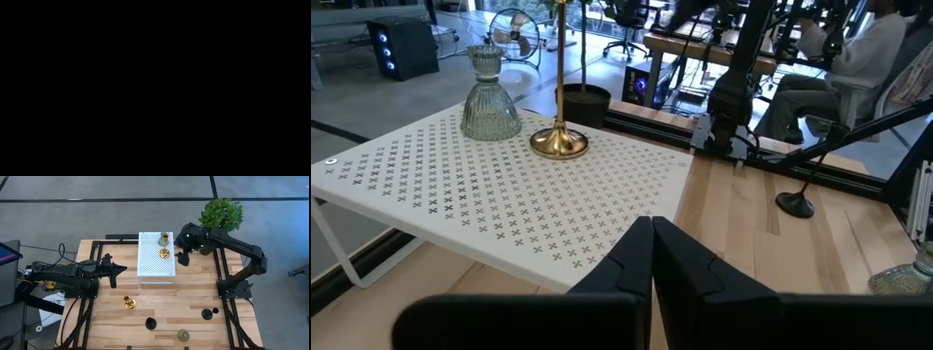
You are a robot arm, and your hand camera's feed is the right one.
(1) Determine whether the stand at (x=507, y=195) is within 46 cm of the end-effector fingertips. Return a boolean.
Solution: True
